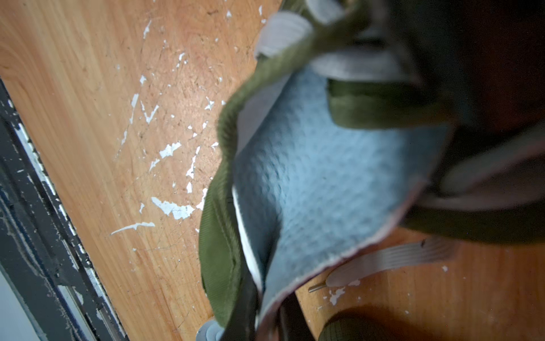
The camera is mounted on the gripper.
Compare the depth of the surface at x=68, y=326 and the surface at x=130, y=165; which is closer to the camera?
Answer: the surface at x=130, y=165
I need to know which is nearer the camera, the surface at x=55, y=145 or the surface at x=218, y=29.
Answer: the surface at x=218, y=29
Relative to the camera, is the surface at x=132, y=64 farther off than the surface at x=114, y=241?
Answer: no
